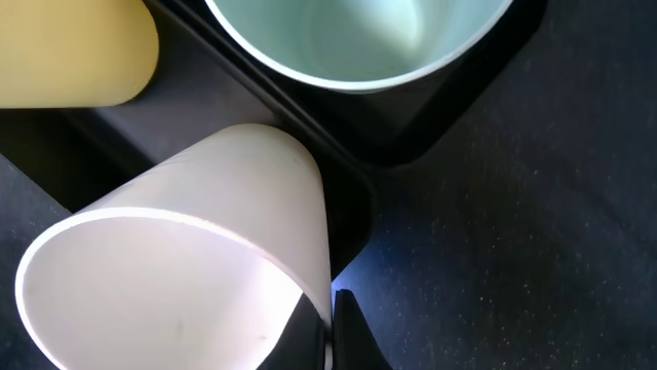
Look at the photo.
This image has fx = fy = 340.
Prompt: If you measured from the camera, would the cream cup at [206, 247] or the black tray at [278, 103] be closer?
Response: the cream cup

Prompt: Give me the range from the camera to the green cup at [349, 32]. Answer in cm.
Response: 14.3 cm

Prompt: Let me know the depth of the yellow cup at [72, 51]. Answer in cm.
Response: 10.6 cm

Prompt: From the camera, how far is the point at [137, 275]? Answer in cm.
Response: 10.3 cm

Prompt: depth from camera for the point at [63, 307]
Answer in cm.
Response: 8.4 cm

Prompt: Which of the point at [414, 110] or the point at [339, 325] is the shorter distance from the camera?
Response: the point at [339, 325]

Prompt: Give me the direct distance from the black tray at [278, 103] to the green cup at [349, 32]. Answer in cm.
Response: 4.3 cm

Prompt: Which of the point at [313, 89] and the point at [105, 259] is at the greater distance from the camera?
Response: the point at [313, 89]

